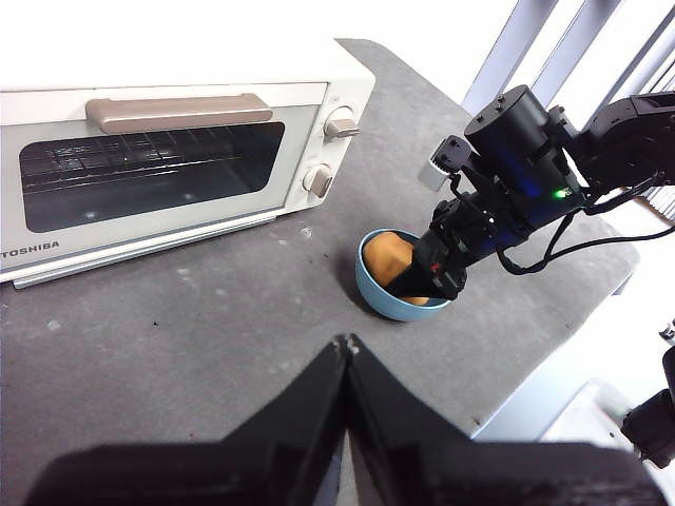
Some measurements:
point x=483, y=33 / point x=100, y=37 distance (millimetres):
1553
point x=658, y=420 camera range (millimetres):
560
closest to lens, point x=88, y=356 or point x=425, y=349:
point x=88, y=356
